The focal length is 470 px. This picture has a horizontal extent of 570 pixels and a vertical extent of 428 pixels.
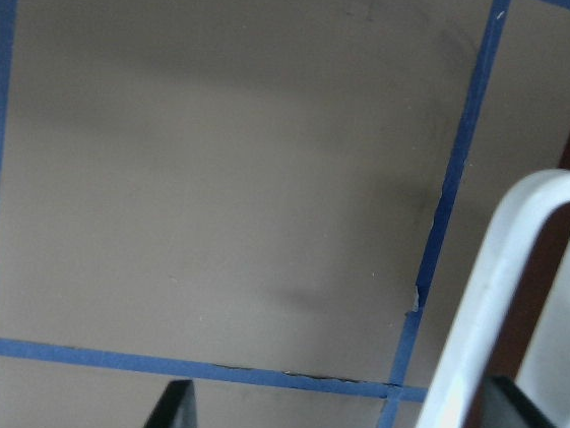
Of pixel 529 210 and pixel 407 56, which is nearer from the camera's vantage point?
pixel 529 210

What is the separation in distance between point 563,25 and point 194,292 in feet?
0.831

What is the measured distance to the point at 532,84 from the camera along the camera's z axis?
0.259 meters

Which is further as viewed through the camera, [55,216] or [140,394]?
[140,394]

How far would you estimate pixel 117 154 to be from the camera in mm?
244

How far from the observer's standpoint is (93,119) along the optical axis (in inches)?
9.41

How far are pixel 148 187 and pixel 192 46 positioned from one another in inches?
2.97

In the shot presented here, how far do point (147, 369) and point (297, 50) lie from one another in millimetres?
196

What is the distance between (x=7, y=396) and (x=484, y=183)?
0.296 metres

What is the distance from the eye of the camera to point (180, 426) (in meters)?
0.129

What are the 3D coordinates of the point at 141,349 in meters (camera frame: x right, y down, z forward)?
(-0.081, 0.077, 0.270)

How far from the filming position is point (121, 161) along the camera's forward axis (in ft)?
0.804

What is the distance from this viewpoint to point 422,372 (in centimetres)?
29.4

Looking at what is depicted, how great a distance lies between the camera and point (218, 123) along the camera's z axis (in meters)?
0.246

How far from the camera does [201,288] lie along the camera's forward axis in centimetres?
26.5

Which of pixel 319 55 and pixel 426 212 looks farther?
pixel 426 212

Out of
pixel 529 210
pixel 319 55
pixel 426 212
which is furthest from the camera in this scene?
pixel 426 212

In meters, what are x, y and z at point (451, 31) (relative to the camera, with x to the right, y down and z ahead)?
(0.089, -0.098, 0.247)

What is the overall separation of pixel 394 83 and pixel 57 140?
0.579 feet

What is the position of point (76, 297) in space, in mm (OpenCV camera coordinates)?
(-113, 45, 259)

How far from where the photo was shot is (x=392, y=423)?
300mm

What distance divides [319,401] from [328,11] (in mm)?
225

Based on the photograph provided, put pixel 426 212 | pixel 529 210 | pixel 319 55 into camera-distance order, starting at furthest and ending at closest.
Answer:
pixel 426 212
pixel 319 55
pixel 529 210
